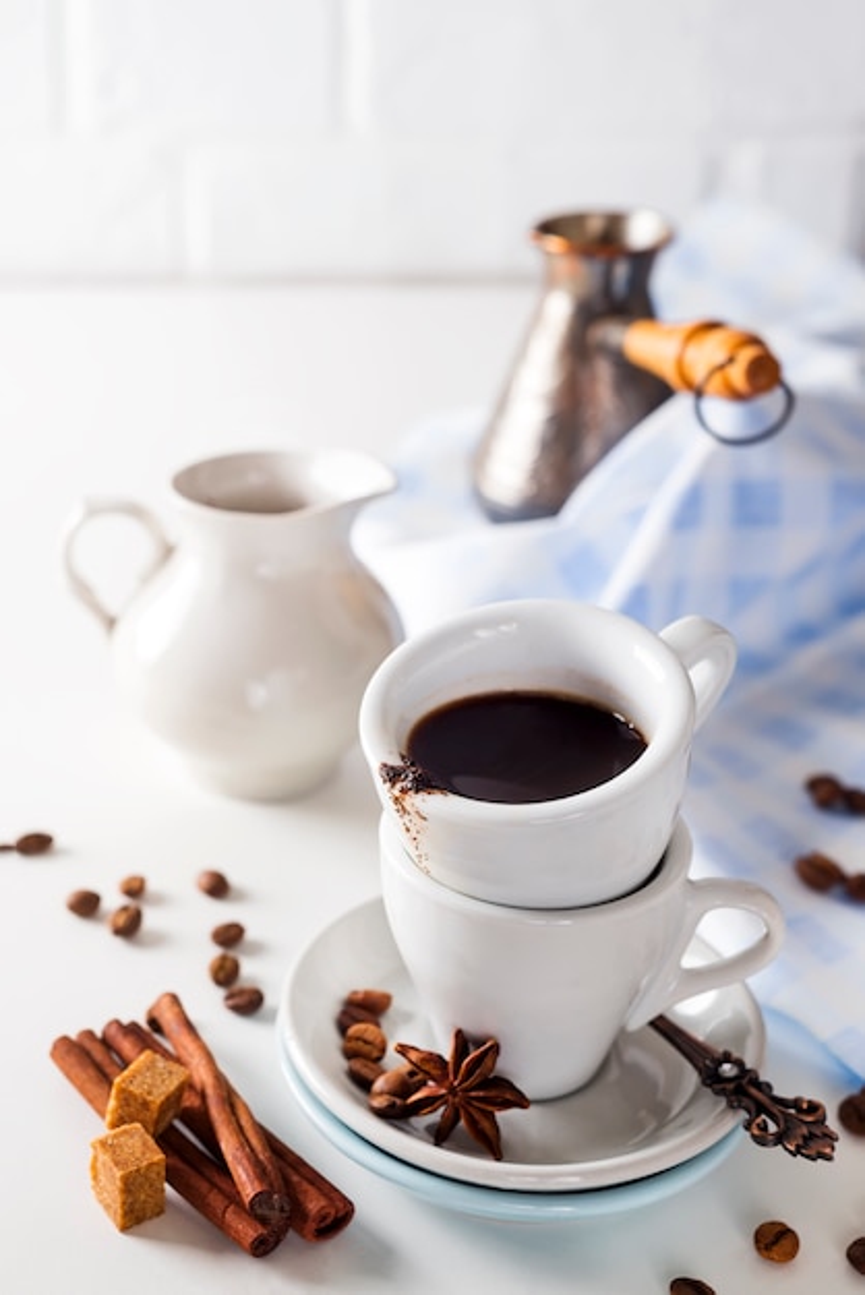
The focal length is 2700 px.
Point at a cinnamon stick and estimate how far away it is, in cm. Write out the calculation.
Pixel: (294, 1169)
Edges: (108, 1022), (342, 1227)
Span in the image = √((342 − 108)² + (1227 − 1022)²) = 311 px
Real span ≈ 7.3 cm
Distance from the camera = focal length × real span / span in the image = 2700 × 7.3 / 311 = 63.4 cm
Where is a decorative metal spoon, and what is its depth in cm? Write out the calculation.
Pixel: (754, 1097)
Edges: (650, 1020), (832, 1157)
Span in the image = √((832 − 650)² + (1157 − 1020)²) = 228 px
Real span ≈ 5.4 cm
Distance from the camera = focal length × real span / span in the image = 2700 × 5.4 / 228 = 63.9 cm
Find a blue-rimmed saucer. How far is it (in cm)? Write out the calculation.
Pixel: (539, 1136)
Edges: (278, 1029), (733, 1128)
Span in the image = √((733 − 278)² + (1128 − 1029)²) = 466 px
Real span ≈ 11.4 cm
Distance from the camera = focal length × real span / span in the image = 2700 × 11.4 / 466 = 66.1 cm
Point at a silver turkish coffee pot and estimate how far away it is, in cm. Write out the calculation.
Pixel: (601, 363)
Edges: (485, 512), (671, 230)
Span in the image = √((671 − 485)² + (512 − 230)²) = 338 px
Real span ≈ 11.7 cm
Distance from the camera = focal length × real span / span in the image = 2700 × 11.7 / 338 = 93.5 cm
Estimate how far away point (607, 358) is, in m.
0.93
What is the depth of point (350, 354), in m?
1.24
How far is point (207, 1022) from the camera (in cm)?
70.4
